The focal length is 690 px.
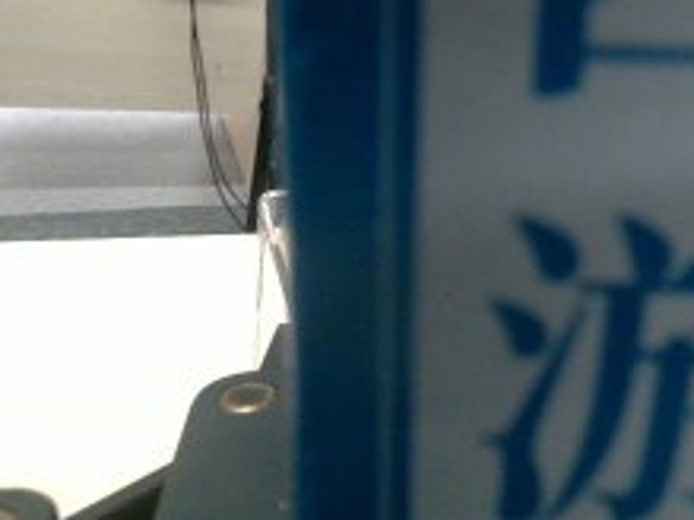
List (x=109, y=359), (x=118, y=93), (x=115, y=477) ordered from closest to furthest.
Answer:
(x=115, y=477), (x=109, y=359), (x=118, y=93)

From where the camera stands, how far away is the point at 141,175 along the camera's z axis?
155.5 cm

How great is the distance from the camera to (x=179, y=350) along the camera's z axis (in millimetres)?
381

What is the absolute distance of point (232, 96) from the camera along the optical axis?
148.5 cm

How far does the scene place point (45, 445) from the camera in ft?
1.054

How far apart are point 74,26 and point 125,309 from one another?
112.8 cm

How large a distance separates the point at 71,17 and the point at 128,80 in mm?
154

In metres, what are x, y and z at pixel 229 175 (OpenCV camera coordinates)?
(-0.259, -0.190, 1.584)

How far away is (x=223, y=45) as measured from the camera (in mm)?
1422

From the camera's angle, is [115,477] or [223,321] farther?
[223,321]

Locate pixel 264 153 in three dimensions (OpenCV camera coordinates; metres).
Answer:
(-0.132, -0.175, 1.150)

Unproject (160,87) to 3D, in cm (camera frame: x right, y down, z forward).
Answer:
(-37.9, -35.6, 145.0)

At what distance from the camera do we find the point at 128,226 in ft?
4.984

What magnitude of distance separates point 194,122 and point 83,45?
0.845 ft

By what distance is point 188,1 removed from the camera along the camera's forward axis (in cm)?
136.7

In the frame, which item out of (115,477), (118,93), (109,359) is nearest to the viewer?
(115,477)

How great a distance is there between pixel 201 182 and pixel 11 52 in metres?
0.445

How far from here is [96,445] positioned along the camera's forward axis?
1.069 ft

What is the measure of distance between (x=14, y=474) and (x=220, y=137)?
50.63 inches

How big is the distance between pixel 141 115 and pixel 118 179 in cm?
15.8

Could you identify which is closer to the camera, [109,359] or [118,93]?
[109,359]

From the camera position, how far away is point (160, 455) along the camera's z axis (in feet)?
1.071
